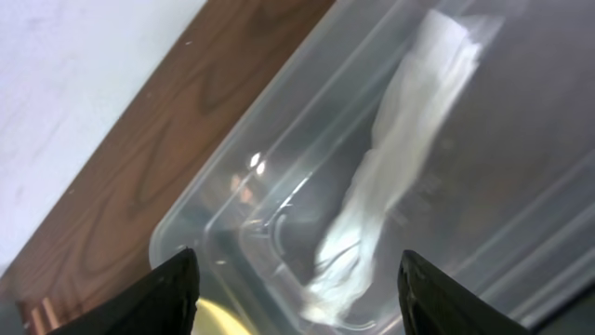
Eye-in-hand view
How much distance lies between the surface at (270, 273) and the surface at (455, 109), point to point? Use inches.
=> around 6.9 in
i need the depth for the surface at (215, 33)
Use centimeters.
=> around 30.4 cm
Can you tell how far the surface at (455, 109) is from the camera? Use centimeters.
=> around 19.4 cm
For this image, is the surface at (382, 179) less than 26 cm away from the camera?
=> yep
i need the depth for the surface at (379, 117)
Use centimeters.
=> around 20.7 cm
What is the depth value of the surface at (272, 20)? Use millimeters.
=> around 276 mm
